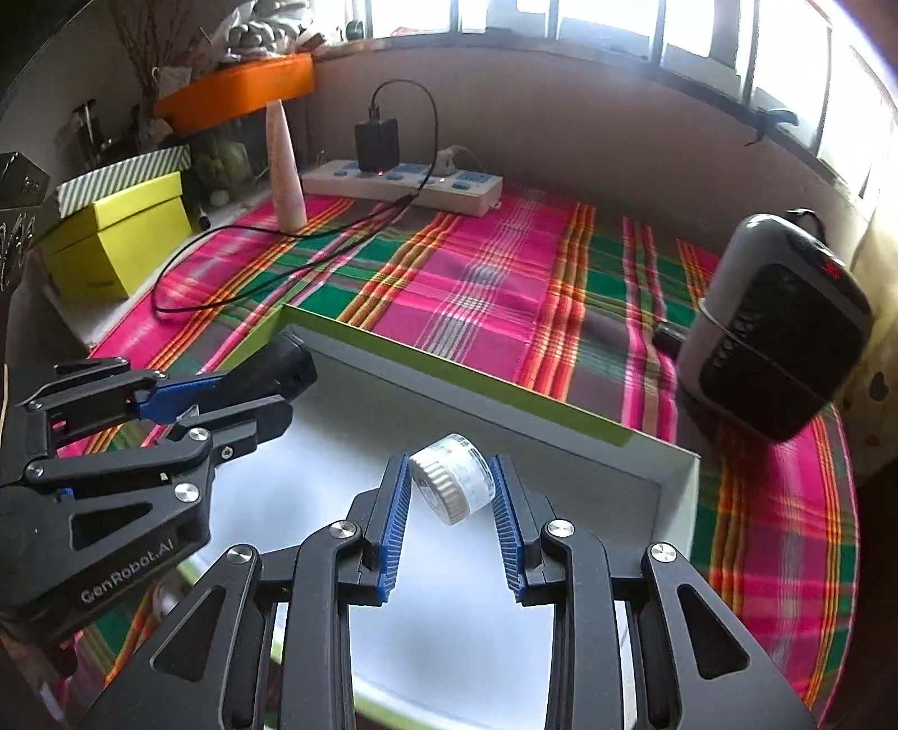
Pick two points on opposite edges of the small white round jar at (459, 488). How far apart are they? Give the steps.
True size ≈ 2.6 cm
Edge pixels: (433, 443), (474, 513)
Size in pixels = √((474 - 433)² + (513 - 443)²) = 81 px
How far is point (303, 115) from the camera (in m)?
0.418
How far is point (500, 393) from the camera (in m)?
0.158
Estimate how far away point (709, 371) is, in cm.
16.2
